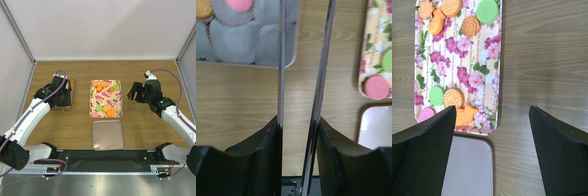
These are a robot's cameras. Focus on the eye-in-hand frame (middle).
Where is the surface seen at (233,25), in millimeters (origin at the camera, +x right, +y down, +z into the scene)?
(-90, -109, 240)

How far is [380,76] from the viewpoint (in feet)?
0.94

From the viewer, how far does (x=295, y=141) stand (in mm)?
332

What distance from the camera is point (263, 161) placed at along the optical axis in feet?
0.24

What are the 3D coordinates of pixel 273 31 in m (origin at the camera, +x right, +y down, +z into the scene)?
(-0.033, -0.107, 0.257)

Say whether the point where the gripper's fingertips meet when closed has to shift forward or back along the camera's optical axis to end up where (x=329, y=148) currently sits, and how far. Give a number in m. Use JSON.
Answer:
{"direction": "back", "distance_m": 0.074}

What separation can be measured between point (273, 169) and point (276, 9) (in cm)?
24.5

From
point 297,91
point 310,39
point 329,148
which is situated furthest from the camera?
point 297,91

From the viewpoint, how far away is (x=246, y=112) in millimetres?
309

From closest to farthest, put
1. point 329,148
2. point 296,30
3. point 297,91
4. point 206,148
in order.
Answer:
1. point 206,148
2. point 329,148
3. point 296,30
4. point 297,91

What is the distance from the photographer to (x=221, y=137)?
0.32 meters

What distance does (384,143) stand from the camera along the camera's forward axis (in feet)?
1.11

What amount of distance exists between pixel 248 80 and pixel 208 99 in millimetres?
84

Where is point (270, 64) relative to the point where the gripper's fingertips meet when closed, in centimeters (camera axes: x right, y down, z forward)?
(-4.3, -7.3, 11.4)

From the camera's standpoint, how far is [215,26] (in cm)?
24.2

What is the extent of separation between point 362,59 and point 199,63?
0.28 metres

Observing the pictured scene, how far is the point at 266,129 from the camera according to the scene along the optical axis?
107 millimetres

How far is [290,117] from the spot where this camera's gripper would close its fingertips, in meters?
0.17

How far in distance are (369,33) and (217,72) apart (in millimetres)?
275

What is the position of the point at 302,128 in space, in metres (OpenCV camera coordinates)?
(0.017, 0.063, 0.324)

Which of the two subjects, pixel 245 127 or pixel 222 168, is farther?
pixel 245 127

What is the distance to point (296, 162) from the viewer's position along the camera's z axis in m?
0.35

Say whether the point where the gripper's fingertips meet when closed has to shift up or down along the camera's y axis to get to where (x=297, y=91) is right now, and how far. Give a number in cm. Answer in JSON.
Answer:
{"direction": "up", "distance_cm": 3.1}

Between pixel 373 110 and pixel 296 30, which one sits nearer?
pixel 296 30

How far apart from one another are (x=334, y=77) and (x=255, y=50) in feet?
0.48

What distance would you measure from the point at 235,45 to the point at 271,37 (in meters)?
0.06
